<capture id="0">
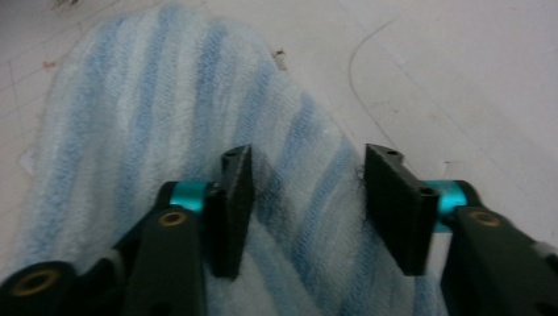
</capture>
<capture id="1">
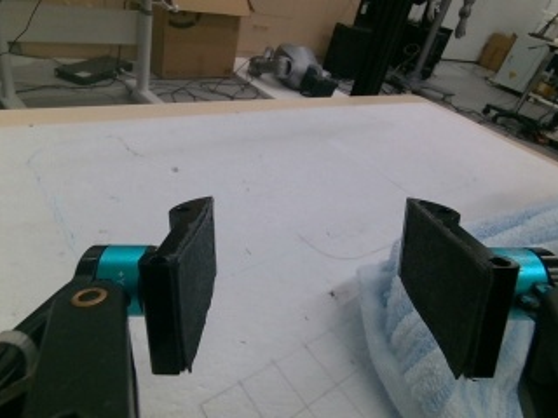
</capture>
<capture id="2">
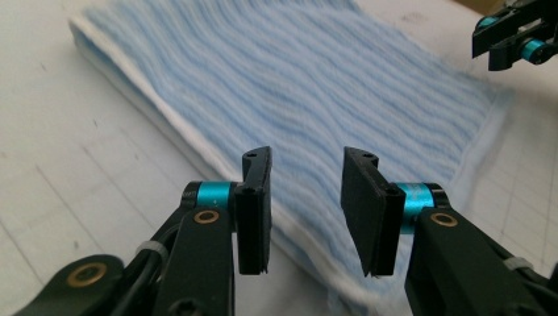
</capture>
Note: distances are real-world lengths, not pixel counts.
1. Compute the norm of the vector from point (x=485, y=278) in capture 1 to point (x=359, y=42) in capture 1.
3148 mm
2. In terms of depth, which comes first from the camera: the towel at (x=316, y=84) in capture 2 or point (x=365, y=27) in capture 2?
The towel at (x=316, y=84) in capture 2
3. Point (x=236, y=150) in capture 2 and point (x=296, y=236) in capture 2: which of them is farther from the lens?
Point (x=236, y=150) in capture 2
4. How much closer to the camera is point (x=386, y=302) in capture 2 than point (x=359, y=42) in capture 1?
2759 mm
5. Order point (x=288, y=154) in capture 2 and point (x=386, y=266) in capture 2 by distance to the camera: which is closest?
Point (x=386, y=266) in capture 2
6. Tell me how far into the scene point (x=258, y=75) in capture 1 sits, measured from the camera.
2620 mm
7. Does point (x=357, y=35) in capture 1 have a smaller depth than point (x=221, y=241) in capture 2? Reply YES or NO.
NO
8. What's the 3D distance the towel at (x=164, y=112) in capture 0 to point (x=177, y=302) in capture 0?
85 mm
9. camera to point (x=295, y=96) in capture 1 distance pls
2431 mm
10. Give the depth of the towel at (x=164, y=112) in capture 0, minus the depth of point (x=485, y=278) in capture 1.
45 mm
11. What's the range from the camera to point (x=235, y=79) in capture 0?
119 mm
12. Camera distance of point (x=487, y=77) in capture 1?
4289 mm
